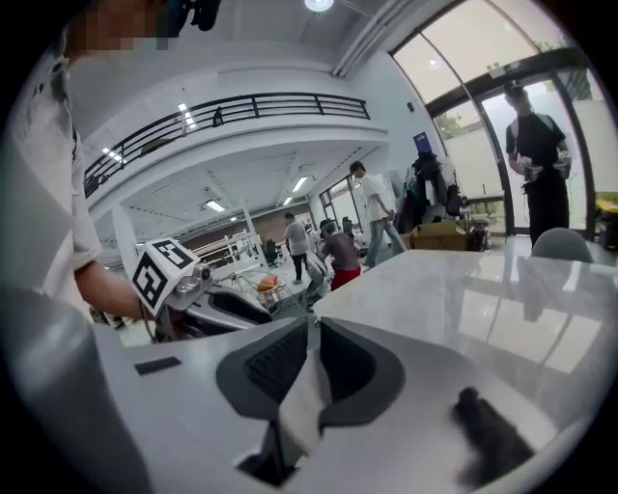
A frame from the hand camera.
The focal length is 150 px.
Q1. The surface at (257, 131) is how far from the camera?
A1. approximately 186.7 cm

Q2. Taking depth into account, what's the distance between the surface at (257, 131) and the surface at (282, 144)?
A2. approximately 45.1 cm

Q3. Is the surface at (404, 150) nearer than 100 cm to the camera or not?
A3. nope

